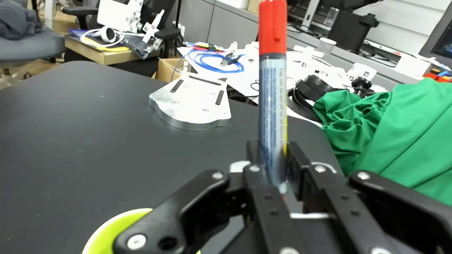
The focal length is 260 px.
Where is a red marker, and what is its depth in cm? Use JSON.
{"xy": [275, 112], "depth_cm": 15.5}
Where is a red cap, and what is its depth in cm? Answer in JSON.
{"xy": [270, 46], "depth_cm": 15.4}
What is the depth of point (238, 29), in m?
2.550
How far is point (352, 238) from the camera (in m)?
0.076
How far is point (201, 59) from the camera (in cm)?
104.0
